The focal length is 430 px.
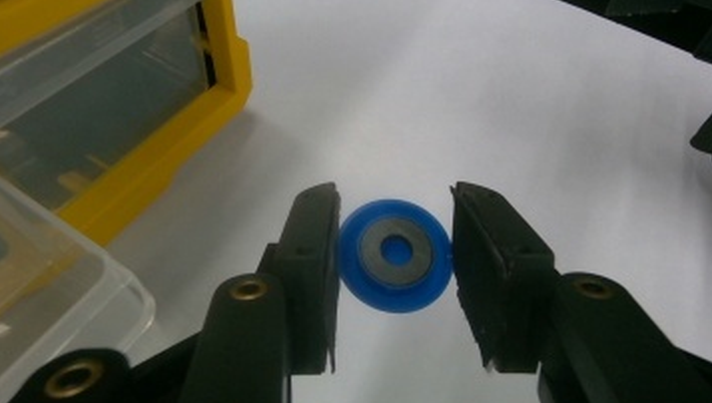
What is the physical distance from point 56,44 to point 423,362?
0.200m

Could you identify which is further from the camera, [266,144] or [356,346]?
[266,144]

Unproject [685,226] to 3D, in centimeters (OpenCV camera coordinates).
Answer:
(20.9, 1.6, 27.4)

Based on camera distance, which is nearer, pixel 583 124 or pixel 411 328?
pixel 411 328

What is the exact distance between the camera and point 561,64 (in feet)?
1.127

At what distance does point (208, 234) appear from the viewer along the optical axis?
0.230 m

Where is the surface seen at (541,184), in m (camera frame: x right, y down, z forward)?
(0.119, -0.011, 0.276)

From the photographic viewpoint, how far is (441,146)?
283mm

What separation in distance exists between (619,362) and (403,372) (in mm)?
163

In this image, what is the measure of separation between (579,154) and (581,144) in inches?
0.40

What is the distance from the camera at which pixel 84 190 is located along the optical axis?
0.675 ft

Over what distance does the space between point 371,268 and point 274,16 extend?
0.295m

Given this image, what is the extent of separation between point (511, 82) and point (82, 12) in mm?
277

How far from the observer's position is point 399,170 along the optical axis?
26.8cm

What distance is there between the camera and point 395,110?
0.295 m

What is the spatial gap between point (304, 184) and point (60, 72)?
0.132 metres

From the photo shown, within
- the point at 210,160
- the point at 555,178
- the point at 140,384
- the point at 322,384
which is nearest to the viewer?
the point at 140,384

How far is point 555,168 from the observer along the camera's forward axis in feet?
0.936

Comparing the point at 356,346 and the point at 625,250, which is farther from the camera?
the point at 625,250

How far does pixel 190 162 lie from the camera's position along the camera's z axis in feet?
0.827

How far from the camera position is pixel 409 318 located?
0.721ft

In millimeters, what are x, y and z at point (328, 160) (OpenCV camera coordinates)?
(-17, -25, 266)

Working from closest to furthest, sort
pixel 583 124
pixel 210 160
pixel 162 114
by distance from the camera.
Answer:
pixel 162 114, pixel 210 160, pixel 583 124
